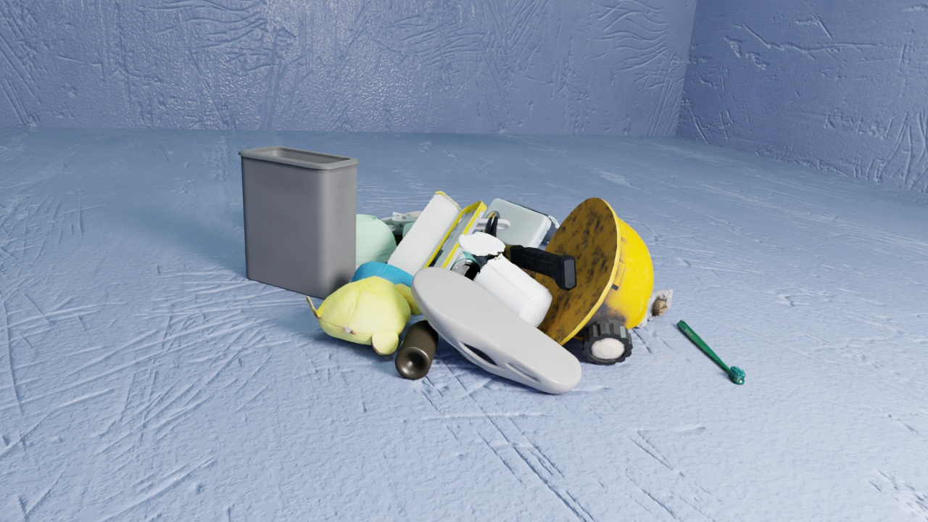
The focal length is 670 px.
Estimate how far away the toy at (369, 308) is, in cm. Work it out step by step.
Edges: (322, 329), (412, 276)
Actual span ≈ 15.3 cm
Span in the image = √((412 - 322)² + (329 - 276)²) = 104 px
Distance from the camera = focal length · actual span / span in the image = 670 · 15.3 / 104 = 98.6 cm
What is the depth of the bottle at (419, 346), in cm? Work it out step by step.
Edges: (426, 320), (405, 378)
Actual span ≈ 8.5 cm
Span in the image = √((426 - 405)² + (378 - 320)²) = 62 px
Distance from the camera = focal length · actual span / span in the image = 670 · 8.5 / 62 = 91.9 cm
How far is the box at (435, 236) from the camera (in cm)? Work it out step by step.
Edges: (387, 262), (484, 203)
Actual span ≈ 20.4 cm
Span in the image = √((484 - 387)² + (262 - 203)²) = 114 px
Distance from the camera = focal length · actual span / span in the image = 670 · 20.4 / 114 = 119.9 cm
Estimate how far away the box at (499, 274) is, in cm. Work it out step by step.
Edges: (460, 236), (543, 319)
Actual span ≈ 17.1 cm
Span in the image = √((543 - 460)² + (319 - 236)²) = 117 px
Distance from the camera = focal length · actual span / span in the image = 670 · 17.1 / 117 = 97.9 cm
